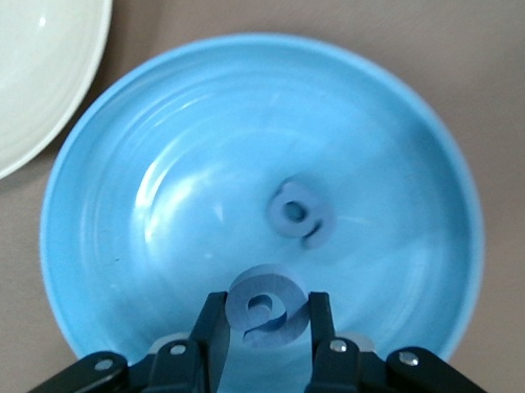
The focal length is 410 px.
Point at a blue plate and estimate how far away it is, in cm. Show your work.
Location: (169, 170)
Edges: (44, 200), (475, 193)
Span in the image = sqrt((475 - 44)^2 + (200 - 193)^2) = 431 px
Actual span ≈ 19.0 cm
Depth = focal length * actual span / span in the image = 410 * 19.0 / 431 = 18.1 cm
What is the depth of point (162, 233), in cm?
20.5
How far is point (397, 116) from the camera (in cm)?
18.1
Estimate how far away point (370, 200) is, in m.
0.200
